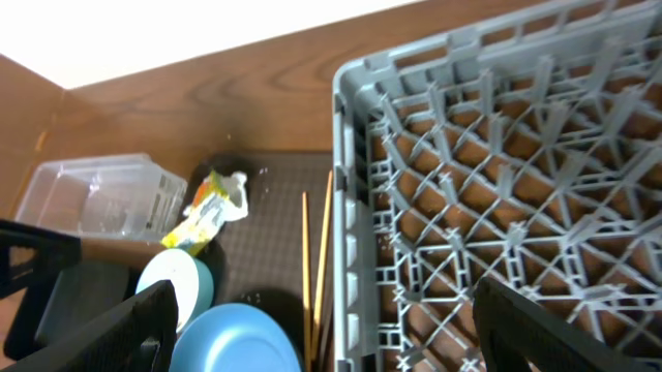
camera proximity the point at column 189, row 248 vs the point at column 74, row 176 ... the point at column 189, row 248
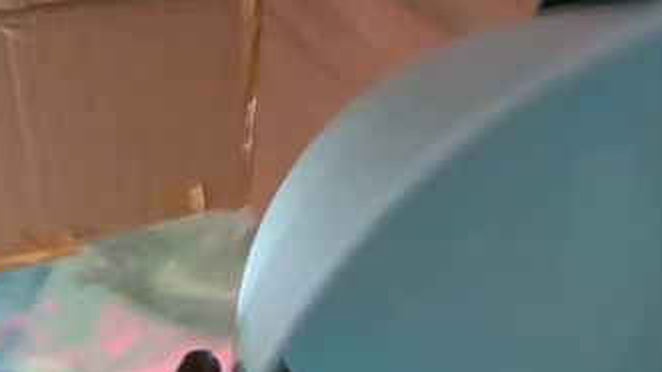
camera proximity the point at column 199, row 113 vs the point at column 113, row 11 ... the point at column 113, row 11
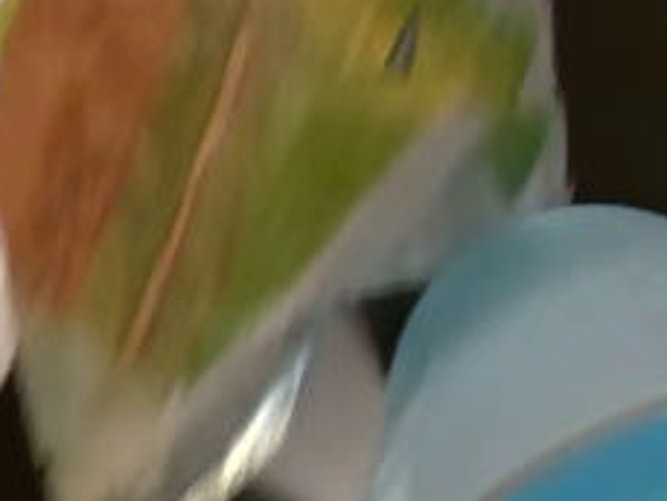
camera proximity the point at column 394, row 348 vs the point at column 269, row 13 ... the point at column 269, row 13
